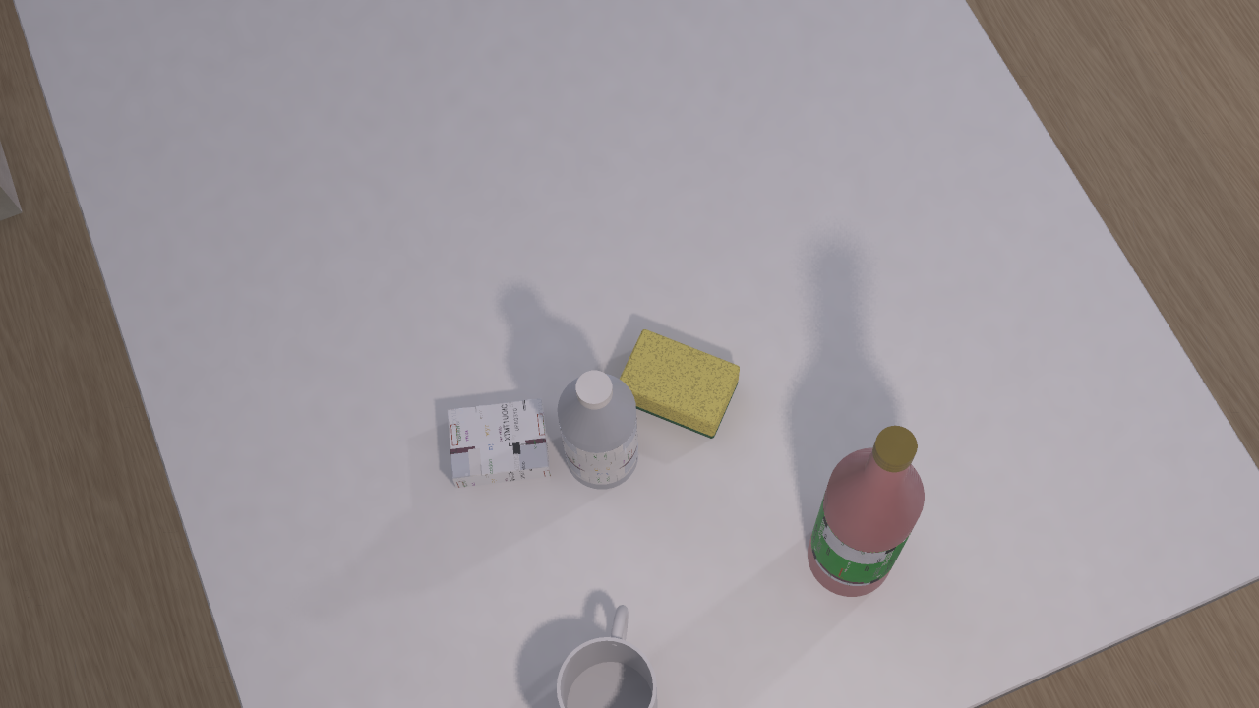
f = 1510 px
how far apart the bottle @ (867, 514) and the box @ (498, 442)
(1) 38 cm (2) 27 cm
1

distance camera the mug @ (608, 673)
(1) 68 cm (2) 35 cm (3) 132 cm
3

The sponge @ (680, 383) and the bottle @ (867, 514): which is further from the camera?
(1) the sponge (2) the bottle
1

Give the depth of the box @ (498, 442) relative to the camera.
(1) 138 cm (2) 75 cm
1

